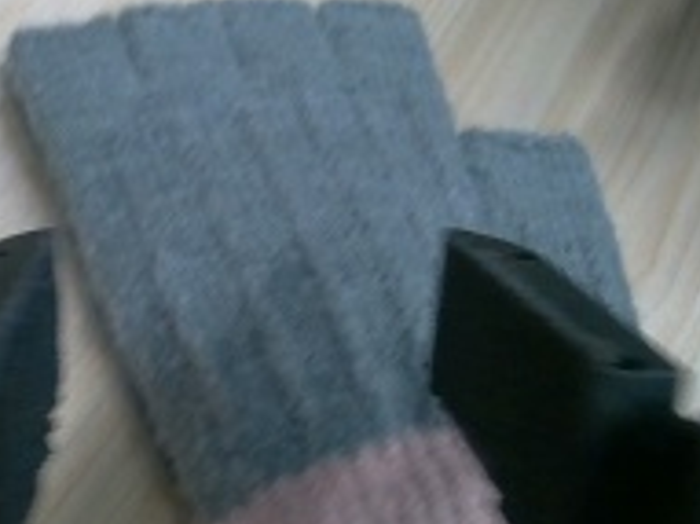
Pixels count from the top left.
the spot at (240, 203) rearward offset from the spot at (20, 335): 8.2 centimeters.
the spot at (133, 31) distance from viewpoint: 16.7 centimeters.
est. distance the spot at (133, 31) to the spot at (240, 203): 4.7 centimeters.
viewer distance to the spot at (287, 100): 17.3 centimeters.
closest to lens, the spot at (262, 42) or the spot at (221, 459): The spot at (221, 459).
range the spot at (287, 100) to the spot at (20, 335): 10.7 centimeters.
